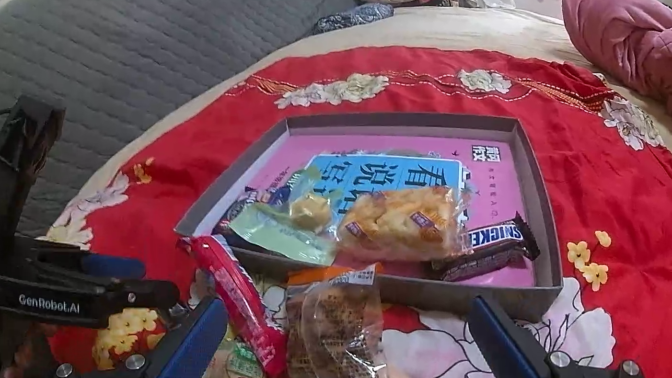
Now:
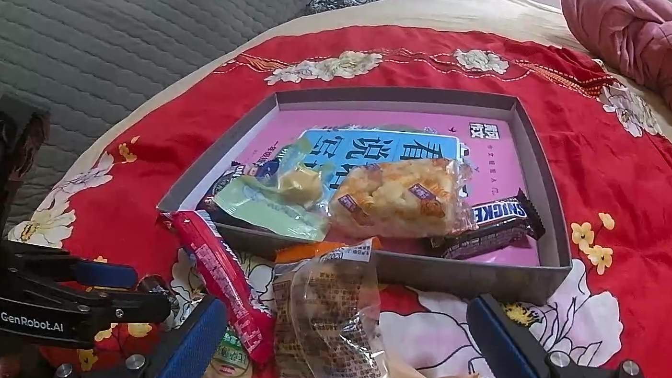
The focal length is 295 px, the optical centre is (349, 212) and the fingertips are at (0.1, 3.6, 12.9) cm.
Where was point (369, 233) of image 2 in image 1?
[374, 257]
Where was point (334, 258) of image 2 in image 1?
[341, 282]
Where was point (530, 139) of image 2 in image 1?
[530, 161]
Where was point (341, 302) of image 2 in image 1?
[347, 321]
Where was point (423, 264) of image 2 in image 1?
[423, 286]
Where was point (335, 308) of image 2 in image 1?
[342, 326]
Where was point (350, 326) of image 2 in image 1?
[355, 342]
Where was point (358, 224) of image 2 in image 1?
[364, 249]
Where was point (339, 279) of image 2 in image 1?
[346, 300]
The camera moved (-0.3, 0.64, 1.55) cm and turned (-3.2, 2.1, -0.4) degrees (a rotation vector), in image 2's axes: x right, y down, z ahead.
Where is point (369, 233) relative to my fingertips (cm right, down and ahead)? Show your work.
Same point in image 1: (374, 257)
Lens distortion: small
With the camera's turn undone = (374, 257) rotated by (3.2, -2.1, 0.4) degrees = (363, 240)
Shift in y = 240 - 233 = 7 px, too small to triangulate
Depth ≈ 18.7 cm
Right of the camera = (x - centre x) · depth / focal length = (369 - 349) · 18.7 / 295 = 1.3 cm
Down from the camera = (y - centre y) · depth / focal length = (233 - 212) · 18.7 / 295 = 1.3 cm
Offset = (right, down, depth) - fingertips = (1.3, 1.3, 18.7) - (0.1, 3.6, 12.9) = (1.2, -2.3, 5.8) cm
Between the fingers? no
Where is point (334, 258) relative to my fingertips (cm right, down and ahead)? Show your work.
Same point in image 1: (341, 282)
Lens distortion: small
With the camera's turn undone = (341, 282) rotated by (3.2, -2.1, 0.4) degrees = (330, 265)
Shift in y = 265 - 258 = 7 px, too small to triangulate
Depth ≈ 13.6 cm
Right of the camera = (x - centre x) · depth / focal length = (334 - 349) · 13.6 / 295 = -0.7 cm
Down from the camera = (y - centre y) · depth / focal length = (258 - 212) · 13.6 / 295 = 2.1 cm
Offset = (right, down, depth) - fingertips = (-0.7, 2.1, 13.6) - (0.1, 3.6, 12.9) = (-0.8, -1.5, 0.7) cm
Between the fingers? maybe
